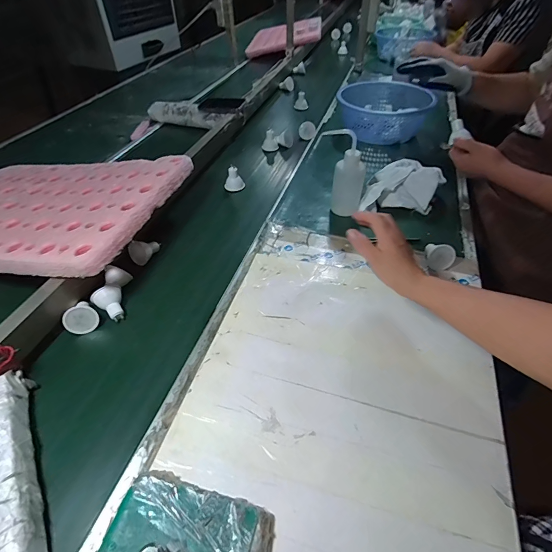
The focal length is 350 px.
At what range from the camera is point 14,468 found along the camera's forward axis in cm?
37.4

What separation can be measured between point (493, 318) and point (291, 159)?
0.718 metres

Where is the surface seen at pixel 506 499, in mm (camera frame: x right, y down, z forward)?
(250, 242, 373)

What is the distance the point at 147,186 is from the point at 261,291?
29.9 centimetres

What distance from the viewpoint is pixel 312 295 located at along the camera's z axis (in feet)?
1.949

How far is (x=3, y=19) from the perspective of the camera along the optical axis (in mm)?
1690

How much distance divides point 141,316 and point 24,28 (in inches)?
82.89

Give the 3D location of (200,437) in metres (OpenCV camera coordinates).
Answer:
(-0.093, 0.199, 0.426)

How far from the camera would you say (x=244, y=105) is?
3.627 ft

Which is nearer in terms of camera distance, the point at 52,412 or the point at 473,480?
the point at 473,480

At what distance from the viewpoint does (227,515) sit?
0.353 metres

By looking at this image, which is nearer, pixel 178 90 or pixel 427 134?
pixel 427 134

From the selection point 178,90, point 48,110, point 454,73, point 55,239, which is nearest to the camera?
point 55,239

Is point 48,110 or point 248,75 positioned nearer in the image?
point 248,75

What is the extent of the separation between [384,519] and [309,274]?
14.67 inches

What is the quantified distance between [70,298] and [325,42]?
2190mm

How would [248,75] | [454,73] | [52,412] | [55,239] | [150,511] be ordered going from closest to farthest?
[150,511]
[52,412]
[55,239]
[454,73]
[248,75]

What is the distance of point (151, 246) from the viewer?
668mm

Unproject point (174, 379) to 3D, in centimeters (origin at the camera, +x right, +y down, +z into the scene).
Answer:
(-14.4, 14.7, 49.2)

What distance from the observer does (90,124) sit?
3.892 feet

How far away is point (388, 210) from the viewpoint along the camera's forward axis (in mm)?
769

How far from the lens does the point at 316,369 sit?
0.494 meters

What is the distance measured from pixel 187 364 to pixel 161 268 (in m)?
0.222
